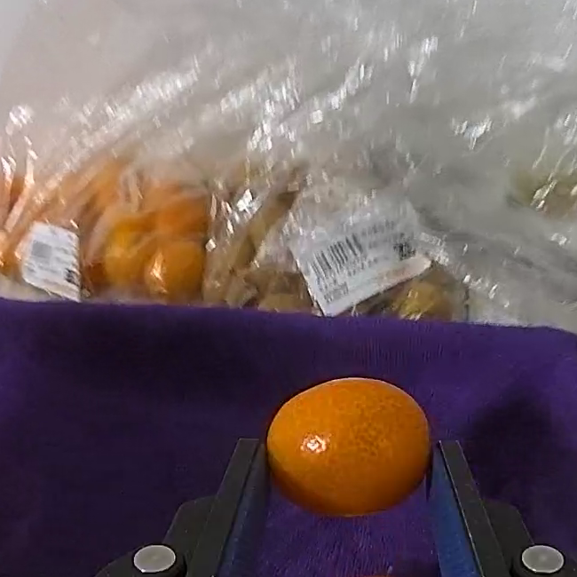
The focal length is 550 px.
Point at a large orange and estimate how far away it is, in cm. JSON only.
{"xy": [349, 447], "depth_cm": 10.7}
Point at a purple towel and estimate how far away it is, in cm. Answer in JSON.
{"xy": [93, 419], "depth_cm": 22.4}
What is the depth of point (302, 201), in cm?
23.8
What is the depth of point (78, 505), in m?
0.197
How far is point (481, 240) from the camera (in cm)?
22.3
